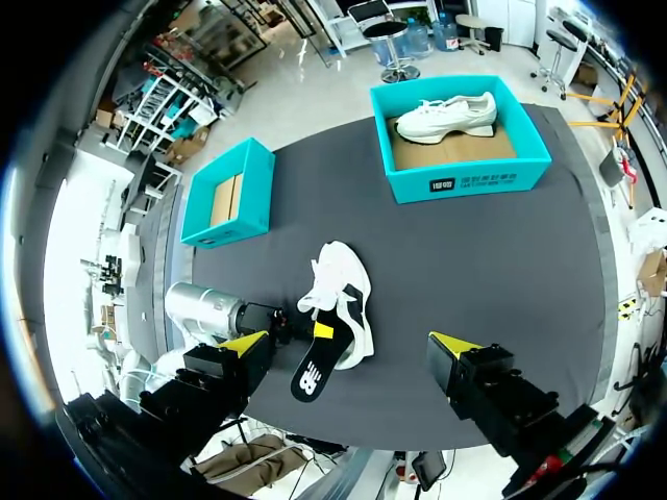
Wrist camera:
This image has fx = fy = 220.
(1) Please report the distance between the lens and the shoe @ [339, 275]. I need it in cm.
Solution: Measured from the camera, the shoe @ [339, 275] is 47.3 cm away.
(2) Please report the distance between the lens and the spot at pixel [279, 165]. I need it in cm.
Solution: Measured from the camera, the spot at pixel [279, 165] is 69.1 cm away.
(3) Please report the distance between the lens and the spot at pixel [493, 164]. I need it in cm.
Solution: Measured from the camera, the spot at pixel [493, 164] is 32.5 cm away.
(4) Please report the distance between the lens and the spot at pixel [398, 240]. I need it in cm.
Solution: Measured from the camera, the spot at pixel [398, 240] is 50.6 cm away.
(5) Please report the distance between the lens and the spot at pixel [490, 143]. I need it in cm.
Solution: Measured from the camera, the spot at pixel [490, 143] is 44.7 cm away.
